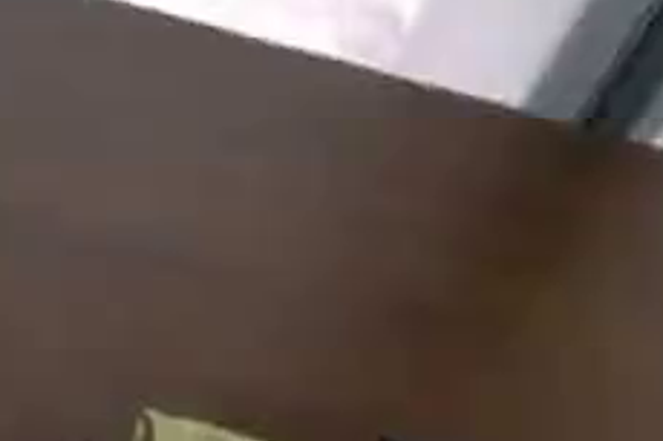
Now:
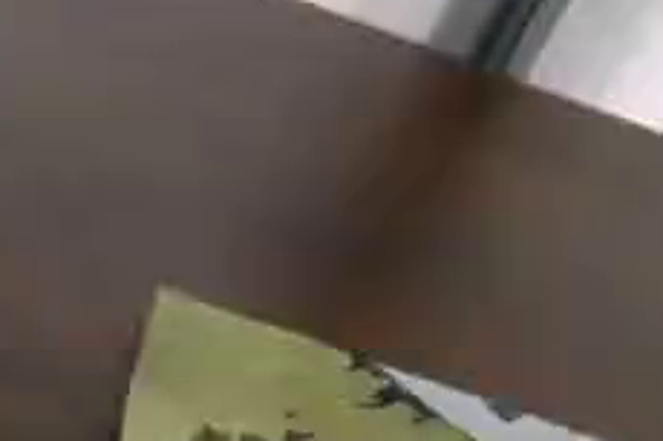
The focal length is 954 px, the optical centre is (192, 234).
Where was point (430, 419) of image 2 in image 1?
out of view
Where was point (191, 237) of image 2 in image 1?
out of view
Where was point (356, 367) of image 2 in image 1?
out of view
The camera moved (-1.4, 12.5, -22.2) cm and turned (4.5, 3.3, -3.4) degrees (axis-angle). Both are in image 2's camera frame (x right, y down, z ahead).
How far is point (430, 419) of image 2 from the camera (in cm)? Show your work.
In image 1: out of view, so can't triangulate
Depth by eye ≈ 34.8 cm
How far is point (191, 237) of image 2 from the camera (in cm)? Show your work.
In image 1: out of view, so can't triangulate
Depth by eye ≈ 39.8 cm
